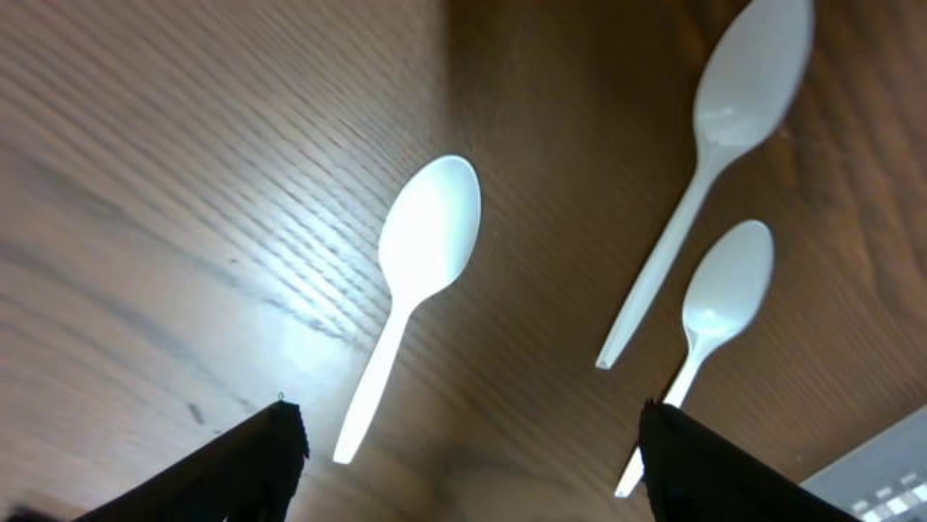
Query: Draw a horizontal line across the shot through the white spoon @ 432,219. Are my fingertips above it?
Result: no
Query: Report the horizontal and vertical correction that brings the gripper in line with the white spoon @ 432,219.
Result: 14 millimetres left and 3 millimetres up
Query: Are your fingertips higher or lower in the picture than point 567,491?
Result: higher
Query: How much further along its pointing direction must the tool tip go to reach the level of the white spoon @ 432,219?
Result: 109 millimetres
